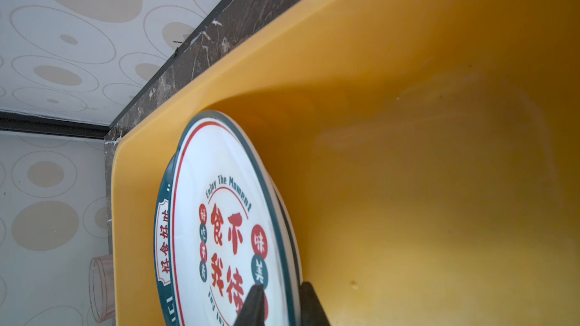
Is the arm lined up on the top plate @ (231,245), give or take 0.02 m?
No

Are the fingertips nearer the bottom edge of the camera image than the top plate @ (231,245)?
Yes

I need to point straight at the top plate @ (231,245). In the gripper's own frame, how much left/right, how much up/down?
0.034 m left, 0.025 m down

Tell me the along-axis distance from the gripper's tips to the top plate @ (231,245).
0.054 m

